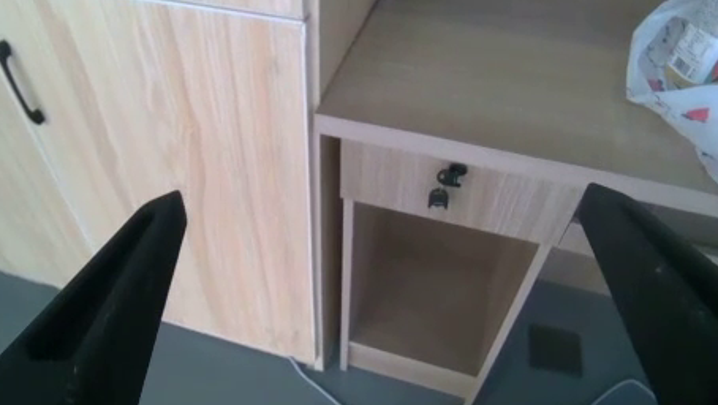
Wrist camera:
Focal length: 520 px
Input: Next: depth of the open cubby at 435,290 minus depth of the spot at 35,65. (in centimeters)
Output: 41.1
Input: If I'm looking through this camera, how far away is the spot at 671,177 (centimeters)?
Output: 52.7
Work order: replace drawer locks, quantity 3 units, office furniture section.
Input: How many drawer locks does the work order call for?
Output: 3 units
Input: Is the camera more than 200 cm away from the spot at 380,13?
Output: No
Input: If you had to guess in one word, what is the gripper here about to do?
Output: Opening
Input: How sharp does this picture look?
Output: It looks rather soft and slightly blurry, without much fine detail.
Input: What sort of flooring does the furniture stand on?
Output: A plain grey floor
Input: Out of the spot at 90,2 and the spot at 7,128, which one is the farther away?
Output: spot at 7,128
